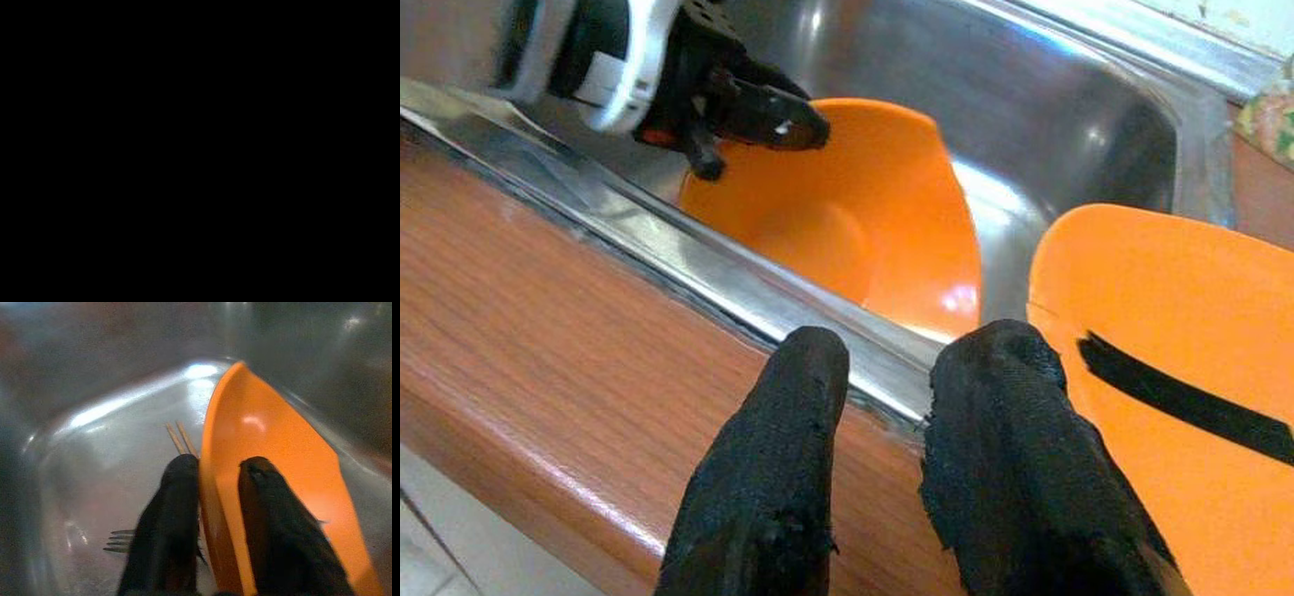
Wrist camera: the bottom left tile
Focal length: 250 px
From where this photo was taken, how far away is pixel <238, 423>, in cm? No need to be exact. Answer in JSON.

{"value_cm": 13}

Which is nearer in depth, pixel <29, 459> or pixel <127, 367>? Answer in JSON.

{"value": "pixel <29, 459>"}

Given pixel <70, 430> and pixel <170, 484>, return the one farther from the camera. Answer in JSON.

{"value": "pixel <70, 430>"}

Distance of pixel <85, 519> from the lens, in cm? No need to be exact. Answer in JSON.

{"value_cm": 24}

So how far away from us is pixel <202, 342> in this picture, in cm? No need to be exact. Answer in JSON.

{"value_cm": 32}

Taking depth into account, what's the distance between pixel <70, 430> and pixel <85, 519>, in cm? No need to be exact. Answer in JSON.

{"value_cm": 11}

